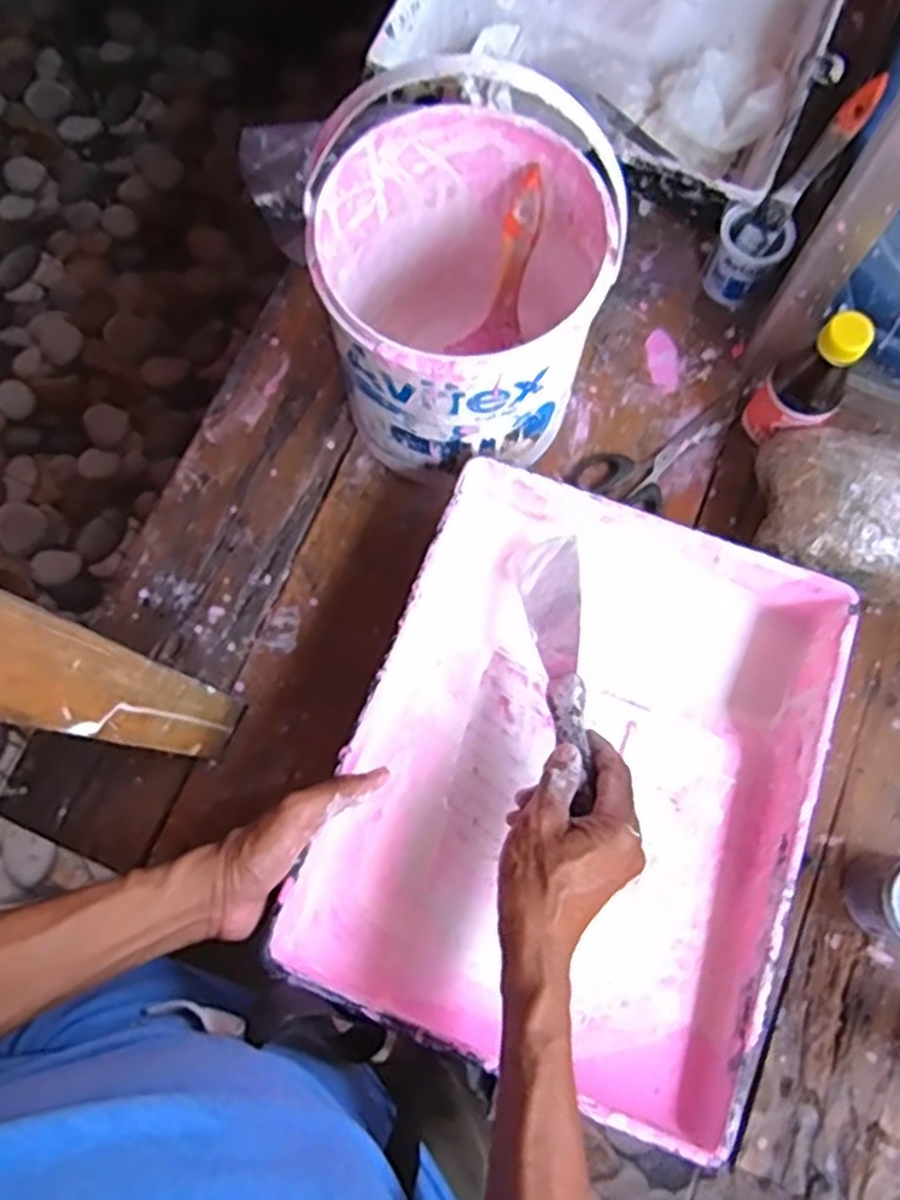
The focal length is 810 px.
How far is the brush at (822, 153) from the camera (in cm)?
60.9
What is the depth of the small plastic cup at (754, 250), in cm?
65.7
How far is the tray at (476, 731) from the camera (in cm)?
53.1
